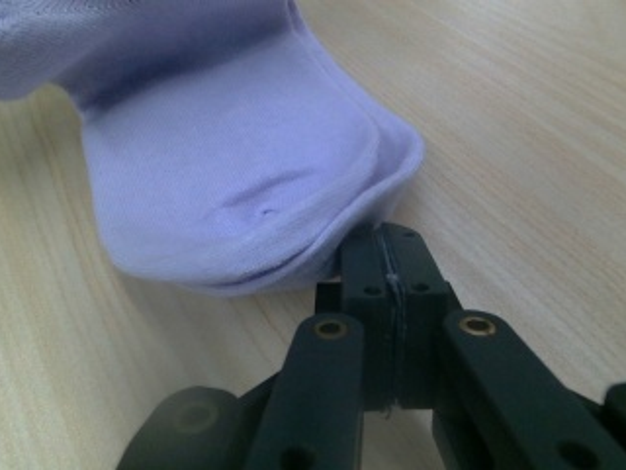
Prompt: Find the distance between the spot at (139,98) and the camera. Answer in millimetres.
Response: 137

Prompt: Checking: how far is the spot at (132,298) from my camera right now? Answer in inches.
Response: 4.8

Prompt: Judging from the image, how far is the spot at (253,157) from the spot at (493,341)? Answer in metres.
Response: 0.074

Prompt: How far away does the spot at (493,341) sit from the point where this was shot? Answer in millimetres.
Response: 61

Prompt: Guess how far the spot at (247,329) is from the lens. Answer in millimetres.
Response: 112

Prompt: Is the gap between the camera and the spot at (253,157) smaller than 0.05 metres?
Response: no

